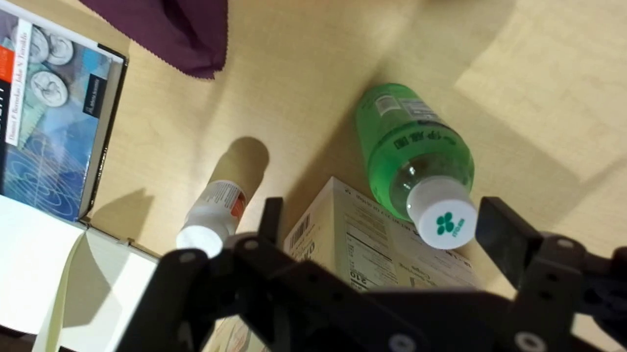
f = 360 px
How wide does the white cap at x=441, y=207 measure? 3.2 centimetres
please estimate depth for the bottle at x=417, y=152 22.5 centimetres
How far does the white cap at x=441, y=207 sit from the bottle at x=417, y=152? 4.5 centimetres
